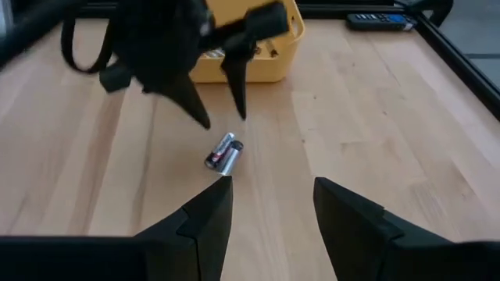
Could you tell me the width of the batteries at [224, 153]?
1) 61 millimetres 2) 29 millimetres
2
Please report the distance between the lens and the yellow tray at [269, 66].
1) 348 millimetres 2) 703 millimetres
1
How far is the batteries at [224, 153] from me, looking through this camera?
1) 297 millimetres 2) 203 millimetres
1
